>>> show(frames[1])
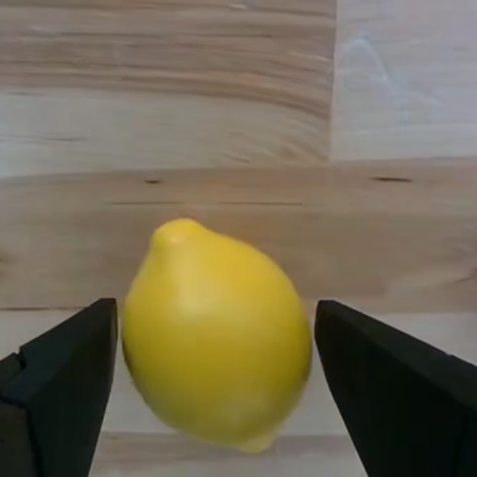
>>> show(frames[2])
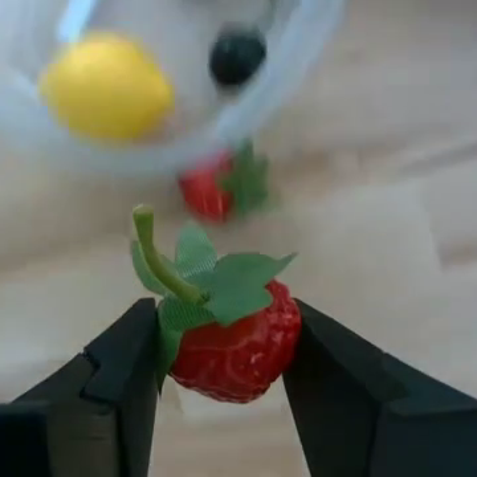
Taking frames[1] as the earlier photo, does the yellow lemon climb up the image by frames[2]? yes
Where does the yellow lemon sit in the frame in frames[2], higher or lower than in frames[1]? higher
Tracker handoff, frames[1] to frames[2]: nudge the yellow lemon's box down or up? up
